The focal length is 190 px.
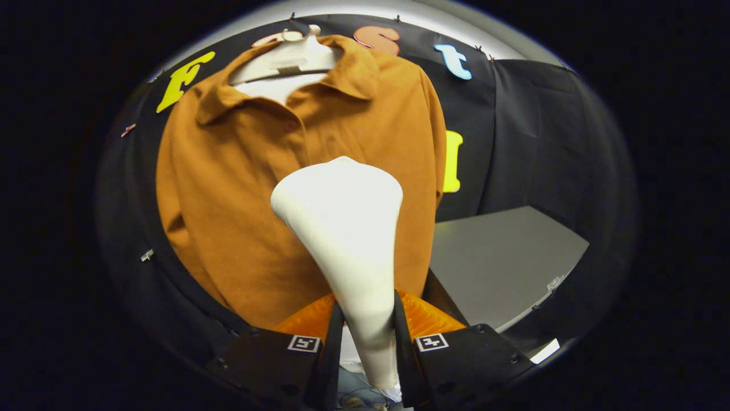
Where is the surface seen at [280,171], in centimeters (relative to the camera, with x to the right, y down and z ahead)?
(-9.6, -5.1, 18.0)

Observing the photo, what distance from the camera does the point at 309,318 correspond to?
0.301 ft

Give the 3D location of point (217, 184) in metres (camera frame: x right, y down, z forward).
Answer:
(-0.176, -0.038, 0.161)

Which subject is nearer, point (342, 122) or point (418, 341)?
point (418, 341)

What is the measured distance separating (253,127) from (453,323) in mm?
254

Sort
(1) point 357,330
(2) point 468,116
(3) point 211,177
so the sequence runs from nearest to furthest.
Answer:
(1) point 357,330 → (3) point 211,177 → (2) point 468,116

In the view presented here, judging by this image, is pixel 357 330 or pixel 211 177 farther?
pixel 211 177

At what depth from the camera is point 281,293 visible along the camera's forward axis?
0.772 ft

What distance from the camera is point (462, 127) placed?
0.698m

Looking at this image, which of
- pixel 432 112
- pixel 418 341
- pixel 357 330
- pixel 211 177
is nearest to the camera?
pixel 418 341

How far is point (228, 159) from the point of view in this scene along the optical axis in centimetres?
15.7

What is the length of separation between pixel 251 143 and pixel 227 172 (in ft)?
0.157

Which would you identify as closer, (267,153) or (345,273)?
(345,273)

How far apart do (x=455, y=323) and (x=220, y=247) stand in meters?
0.270

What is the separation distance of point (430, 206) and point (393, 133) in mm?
120

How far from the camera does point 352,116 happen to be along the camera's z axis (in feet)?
0.600

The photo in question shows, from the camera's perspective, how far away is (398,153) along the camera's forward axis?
0.212 m

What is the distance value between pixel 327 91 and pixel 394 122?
3.54 inches

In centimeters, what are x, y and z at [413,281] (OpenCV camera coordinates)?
(7.1, 12.6, 27.9)

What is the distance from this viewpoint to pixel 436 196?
0.256 m

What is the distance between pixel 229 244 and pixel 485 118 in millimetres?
1074

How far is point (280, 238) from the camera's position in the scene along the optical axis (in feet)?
0.686

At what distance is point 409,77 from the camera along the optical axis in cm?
18.3
